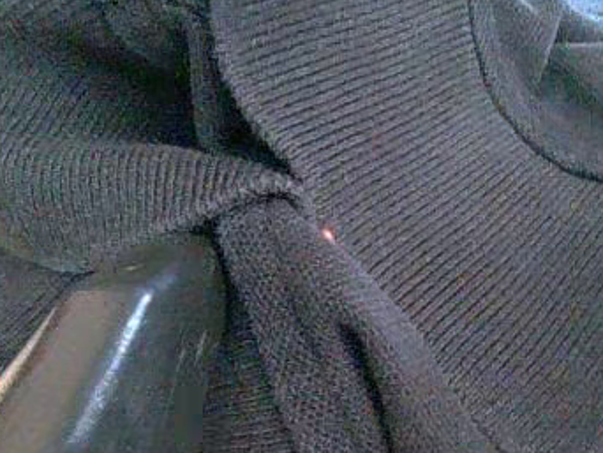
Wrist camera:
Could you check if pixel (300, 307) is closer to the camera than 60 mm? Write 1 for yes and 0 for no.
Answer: 0
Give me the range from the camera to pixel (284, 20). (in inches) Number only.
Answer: 4.2
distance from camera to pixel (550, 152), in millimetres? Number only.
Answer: 129
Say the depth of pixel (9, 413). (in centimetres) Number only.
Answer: 6.1
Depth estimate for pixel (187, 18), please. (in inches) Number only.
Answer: 4.2
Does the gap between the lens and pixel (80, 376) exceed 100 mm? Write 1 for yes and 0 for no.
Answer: 0
